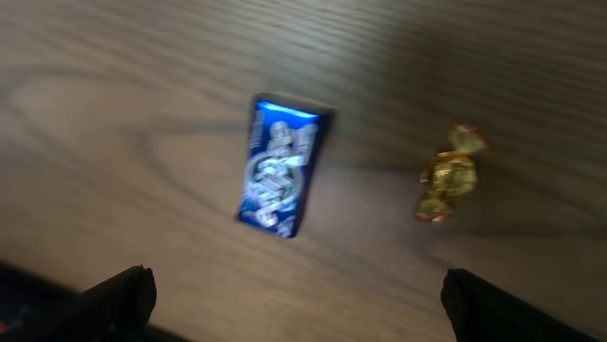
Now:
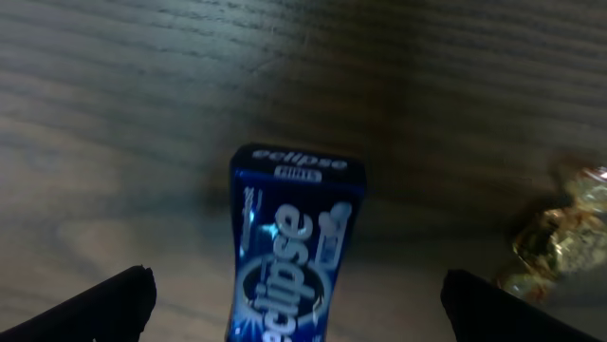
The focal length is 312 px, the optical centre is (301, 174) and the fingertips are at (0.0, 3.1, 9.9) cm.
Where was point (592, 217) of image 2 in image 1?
[464, 156]
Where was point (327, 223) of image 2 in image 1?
[302, 135]
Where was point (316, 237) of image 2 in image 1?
[295, 144]
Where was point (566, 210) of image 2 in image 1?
[451, 152]
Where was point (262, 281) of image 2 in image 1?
[259, 170]
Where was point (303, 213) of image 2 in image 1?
[288, 127]
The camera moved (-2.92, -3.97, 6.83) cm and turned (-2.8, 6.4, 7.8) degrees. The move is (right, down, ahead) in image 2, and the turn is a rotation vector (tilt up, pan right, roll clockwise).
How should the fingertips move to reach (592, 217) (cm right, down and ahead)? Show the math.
Match in image 1: (464, 156)
Lens distortion: small
Corrected for the turn = (464, 156) rotated by (2.8, -6.4, -7.8) degrees = (418, 123)
Disparity in x = 418 - 592 = -174 px
Pixels from centre = 418 - 301 = 117 px
Depth = (focal length × move right - pixels from centre × move ahead) / disparity = (312 × (-2.92) - 117 × 6.83) / (-174) = (-911.04 - 799.11) / (-174) = -1710.15 / (-174) = 9.8 cm
Right of the camera = (x - centre x) × depth / focal length = (592 - 301) × 9.8 / 312 = 9.1 cm
Down from the camera = (y - centre y) × depth / focal length = (217 - 174) × 9.8 / 312 = 1.4 cm
From the fingertips = (right, down, depth) - fingertips = (9.1, 1.4, 9.8) - (0.0, 3.1, 9.9) = (9.1, -1.7, -0.1) cm
Between the fingers? no
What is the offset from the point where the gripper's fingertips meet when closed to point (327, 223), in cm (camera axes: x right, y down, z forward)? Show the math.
Match in image 1: (302, 135)
Lens distortion: small
Corrected for the turn = (302, 135) rotated by (2.8, -6.4, -7.8) degrees = (261, 122)
Disparity in y = 122 - 223 = -101 px
Pixels from centre = 122 - 174 = -52 px
Depth = (focal length × move down - pixels from centre × move ahead) / disparity = (312 × (-3.97) - (-52) × 6.83) / (-101) = (-1238.64 - (-355.16)) / (-101) = -883.48 / (-101) = 8.7 cm
Right of the camera = (x - centre x) × depth / focal length = (327 - 301) × 8.7 / 312 = 0.7 cm
Down from the camera = (y - centre y) × depth / focal length = (223 - 174) × 8.7 / 312 = 1.4 cm
From the fingertips = (right, down, depth) - fingertips = (0.7, 1.4, 8.7) - (0.0, 3.1, 9.9) = (0.7, -1.7, -1.2) cm
Between the fingers? no
